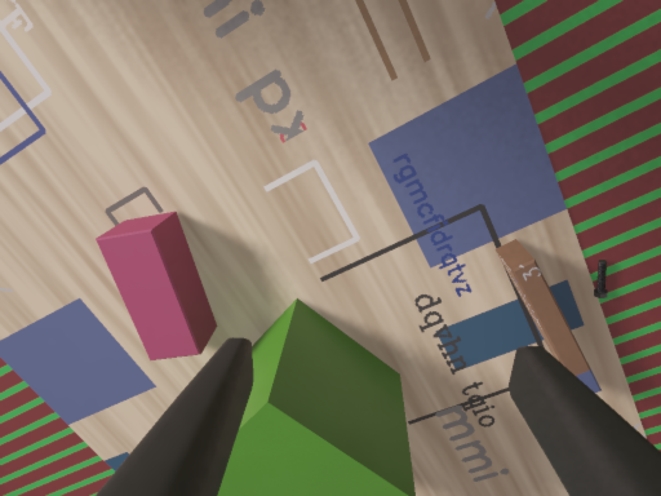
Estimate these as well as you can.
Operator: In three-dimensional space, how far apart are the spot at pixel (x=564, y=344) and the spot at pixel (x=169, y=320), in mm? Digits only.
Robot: 156
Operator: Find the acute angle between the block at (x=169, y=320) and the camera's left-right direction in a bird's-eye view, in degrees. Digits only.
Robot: 79
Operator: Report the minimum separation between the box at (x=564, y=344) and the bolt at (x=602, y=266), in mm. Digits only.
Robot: 16
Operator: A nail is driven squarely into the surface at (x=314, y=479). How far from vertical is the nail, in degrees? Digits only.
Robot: 0
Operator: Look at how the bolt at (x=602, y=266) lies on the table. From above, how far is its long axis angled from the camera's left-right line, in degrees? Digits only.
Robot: 79
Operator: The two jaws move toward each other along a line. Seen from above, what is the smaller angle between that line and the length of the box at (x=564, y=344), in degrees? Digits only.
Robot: 56
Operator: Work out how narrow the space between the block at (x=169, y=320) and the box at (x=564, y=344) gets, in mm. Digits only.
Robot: 126
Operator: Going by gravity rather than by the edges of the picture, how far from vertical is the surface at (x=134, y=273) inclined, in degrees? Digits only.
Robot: 90
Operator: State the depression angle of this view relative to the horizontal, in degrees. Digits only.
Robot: 66
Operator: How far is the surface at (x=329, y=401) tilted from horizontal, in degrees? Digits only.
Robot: 90
